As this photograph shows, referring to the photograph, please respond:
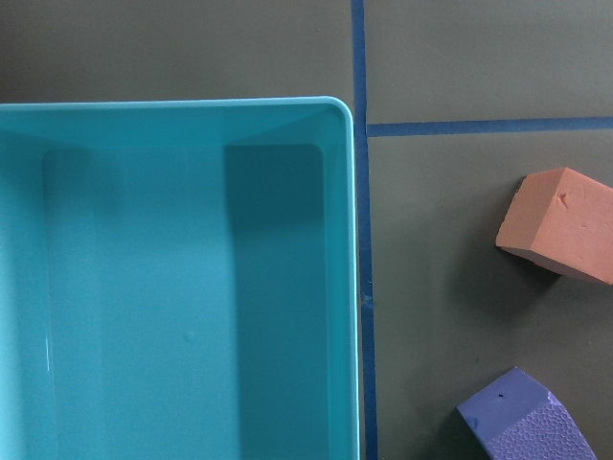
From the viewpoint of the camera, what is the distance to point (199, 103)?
0.816ft

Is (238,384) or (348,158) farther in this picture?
(238,384)

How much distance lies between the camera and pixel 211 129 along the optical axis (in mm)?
303

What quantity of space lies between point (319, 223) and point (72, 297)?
0.204 meters

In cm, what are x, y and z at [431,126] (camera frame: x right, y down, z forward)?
(9.9, -8.4, 35.5)

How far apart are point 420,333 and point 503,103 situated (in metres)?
0.195

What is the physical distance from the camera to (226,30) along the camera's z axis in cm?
34.8

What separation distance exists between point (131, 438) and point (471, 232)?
1.053 ft

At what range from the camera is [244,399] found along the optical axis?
36.0 centimetres

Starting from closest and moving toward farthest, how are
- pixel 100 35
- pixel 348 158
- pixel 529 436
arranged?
pixel 348 158 < pixel 529 436 < pixel 100 35

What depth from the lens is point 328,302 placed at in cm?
35.7

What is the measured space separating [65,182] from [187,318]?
14.3 cm

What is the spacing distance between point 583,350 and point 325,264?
8.86 inches

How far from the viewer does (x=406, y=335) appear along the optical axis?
1.187ft

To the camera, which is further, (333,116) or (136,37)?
(136,37)

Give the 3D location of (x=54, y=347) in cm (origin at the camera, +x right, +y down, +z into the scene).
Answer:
(-20.2, 9.2, 35.5)

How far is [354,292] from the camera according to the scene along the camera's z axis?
0.848 ft

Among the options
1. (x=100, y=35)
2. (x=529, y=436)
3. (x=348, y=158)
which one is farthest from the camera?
(x=100, y=35)

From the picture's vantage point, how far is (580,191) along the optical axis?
0.300m

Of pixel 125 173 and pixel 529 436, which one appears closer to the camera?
pixel 529 436

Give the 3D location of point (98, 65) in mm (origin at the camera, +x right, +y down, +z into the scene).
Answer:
(-163, -130, 347)

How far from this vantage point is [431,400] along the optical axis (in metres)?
0.365

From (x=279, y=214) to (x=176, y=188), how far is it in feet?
0.272
